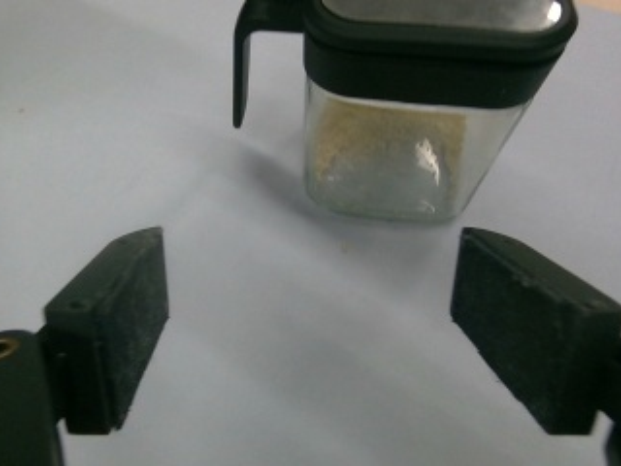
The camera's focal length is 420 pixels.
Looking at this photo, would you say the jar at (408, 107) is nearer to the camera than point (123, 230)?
Yes.
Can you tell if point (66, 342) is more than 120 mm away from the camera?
No.
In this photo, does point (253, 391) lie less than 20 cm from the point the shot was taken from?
Yes.
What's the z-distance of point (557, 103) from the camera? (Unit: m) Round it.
I'd estimate 0.22 m.
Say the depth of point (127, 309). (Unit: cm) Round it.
Looks like 7 cm.
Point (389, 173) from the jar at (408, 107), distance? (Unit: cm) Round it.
They're about 3 cm apart.
